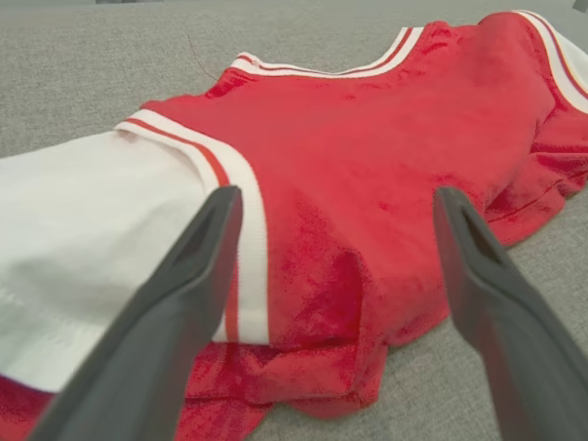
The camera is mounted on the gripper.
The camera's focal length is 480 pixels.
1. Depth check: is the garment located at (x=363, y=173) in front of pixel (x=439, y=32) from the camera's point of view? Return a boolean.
true
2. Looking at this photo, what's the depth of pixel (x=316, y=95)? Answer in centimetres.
26.0 cm or so.
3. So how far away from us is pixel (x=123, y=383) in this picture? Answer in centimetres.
Approximately 6.7 cm.
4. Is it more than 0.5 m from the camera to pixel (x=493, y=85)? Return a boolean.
false
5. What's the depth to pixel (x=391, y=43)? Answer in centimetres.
It's roughly 35.9 cm from the lens.
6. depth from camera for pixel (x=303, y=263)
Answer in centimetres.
That's 14.7 cm.
